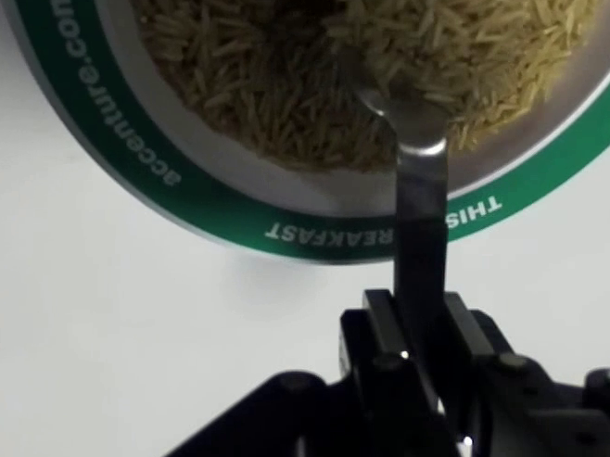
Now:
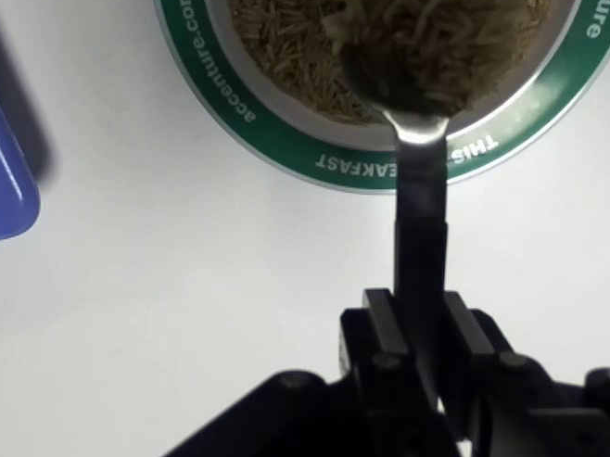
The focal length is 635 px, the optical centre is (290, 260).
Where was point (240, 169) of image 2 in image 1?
[133, 196]
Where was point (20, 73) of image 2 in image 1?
out of view
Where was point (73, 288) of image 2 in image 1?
out of view
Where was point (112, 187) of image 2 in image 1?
out of view
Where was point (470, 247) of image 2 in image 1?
hidden
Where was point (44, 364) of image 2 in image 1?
out of view
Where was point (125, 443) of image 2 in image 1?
out of view
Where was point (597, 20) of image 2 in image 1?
out of view
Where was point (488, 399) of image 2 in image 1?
on the gripper
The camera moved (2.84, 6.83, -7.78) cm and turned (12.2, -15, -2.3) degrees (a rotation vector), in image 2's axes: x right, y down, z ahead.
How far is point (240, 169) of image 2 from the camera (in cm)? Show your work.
Match in image 1: (133, 196)
Lens distortion: small
Without the rotation = (133, 196) rotated by (-12.2, 15, 2.3) degrees = (303, 330)
Disparity in y = 330 − 169 = 161 px
Pixels from centre = 330 − 260 = 70 px
Depth = (focal length × move down − pixels from centre × move ahead) ÷ disparity = (635 × 6.83 − 70 × (-7.78)) ÷ 161 = (4337.05 − (-544.6)) ÷ 161 = 4881.65 ÷ 161 = 30.3 cm
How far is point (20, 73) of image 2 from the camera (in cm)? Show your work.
Match in image 1: out of view, so can't triangulate
Depth ≈ 29.2 cm
